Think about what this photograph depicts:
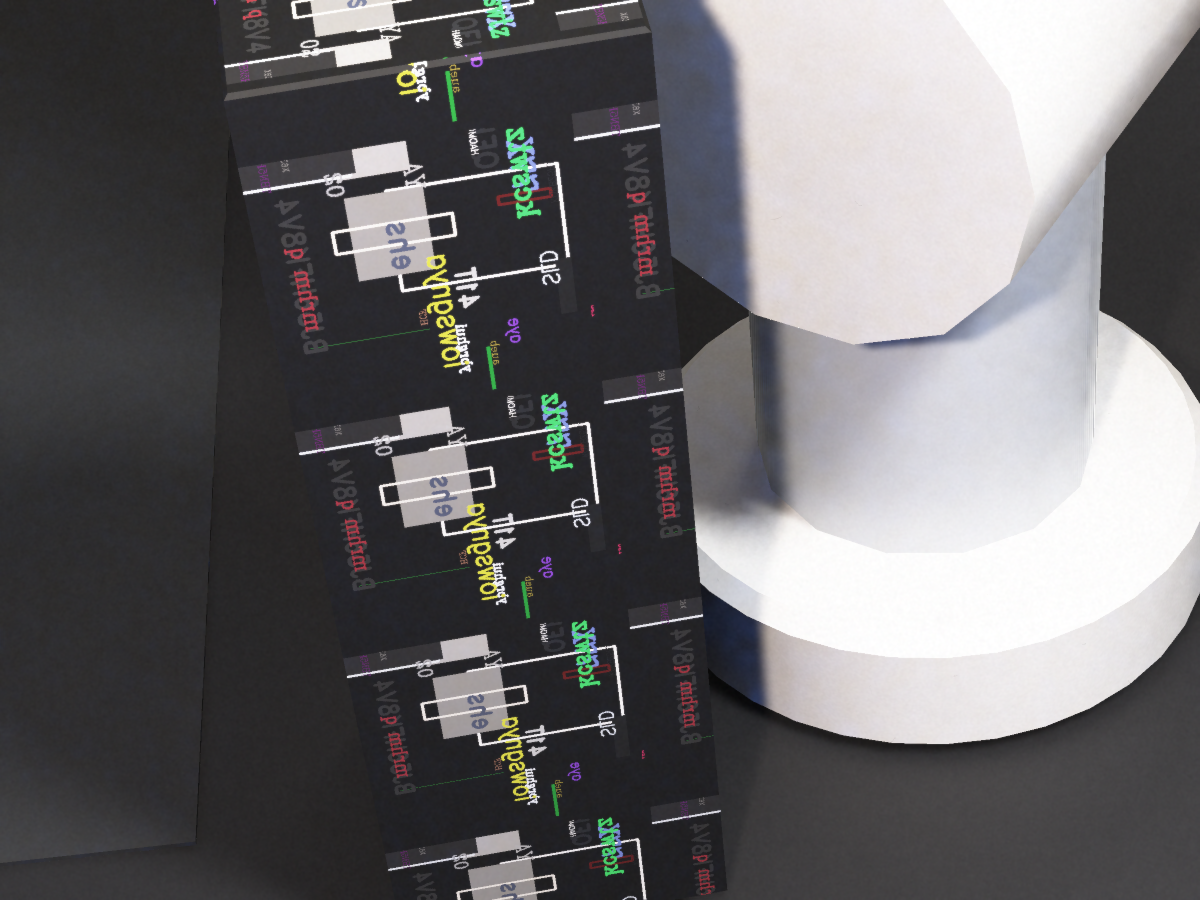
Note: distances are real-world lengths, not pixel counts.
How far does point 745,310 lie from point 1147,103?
13.7 centimetres

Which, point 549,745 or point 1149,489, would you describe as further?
point 1149,489

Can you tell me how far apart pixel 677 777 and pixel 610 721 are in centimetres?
2.3

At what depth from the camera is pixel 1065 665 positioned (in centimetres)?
59.8

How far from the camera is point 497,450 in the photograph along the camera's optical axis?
49.6 cm

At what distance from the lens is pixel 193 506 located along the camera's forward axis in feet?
2.26

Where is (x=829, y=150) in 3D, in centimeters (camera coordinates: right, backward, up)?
(4.2, -51.9, 5.5)

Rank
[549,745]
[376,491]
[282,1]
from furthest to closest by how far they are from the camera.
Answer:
1. [549,745]
2. [376,491]
3. [282,1]

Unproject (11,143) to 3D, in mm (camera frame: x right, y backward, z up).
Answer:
(-168, -807, 88)

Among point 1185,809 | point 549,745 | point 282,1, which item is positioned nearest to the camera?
point 282,1

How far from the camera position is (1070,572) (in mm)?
599

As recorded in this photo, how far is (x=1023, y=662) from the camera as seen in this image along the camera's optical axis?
0.59m

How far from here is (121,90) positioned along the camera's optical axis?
0.82m

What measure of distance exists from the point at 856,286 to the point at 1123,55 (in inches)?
2.58

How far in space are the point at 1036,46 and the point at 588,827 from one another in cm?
18.1

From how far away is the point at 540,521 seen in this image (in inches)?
20.05

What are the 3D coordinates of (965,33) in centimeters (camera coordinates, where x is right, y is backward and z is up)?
(6.3, -48.5, 7.2)

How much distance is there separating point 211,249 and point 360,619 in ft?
0.87

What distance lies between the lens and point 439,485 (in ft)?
1.64

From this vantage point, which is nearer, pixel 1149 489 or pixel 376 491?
pixel 376 491

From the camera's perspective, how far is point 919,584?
1.968ft

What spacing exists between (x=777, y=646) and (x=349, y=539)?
0.13 meters

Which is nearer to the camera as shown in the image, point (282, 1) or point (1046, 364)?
point (282, 1)
